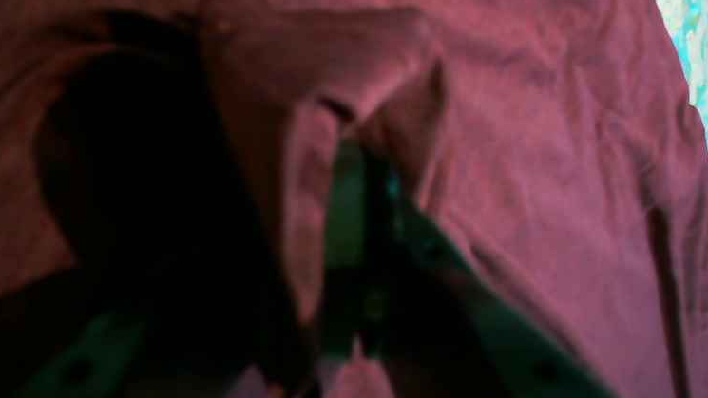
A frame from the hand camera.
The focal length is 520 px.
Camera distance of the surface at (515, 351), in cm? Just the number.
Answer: 6.9
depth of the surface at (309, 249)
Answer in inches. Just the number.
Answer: 3.6
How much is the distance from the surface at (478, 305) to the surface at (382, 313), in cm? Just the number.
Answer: 2.5
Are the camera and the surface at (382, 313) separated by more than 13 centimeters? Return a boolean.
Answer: False
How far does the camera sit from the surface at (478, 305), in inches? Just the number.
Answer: 3.0
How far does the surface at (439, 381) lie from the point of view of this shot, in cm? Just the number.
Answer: 8.0
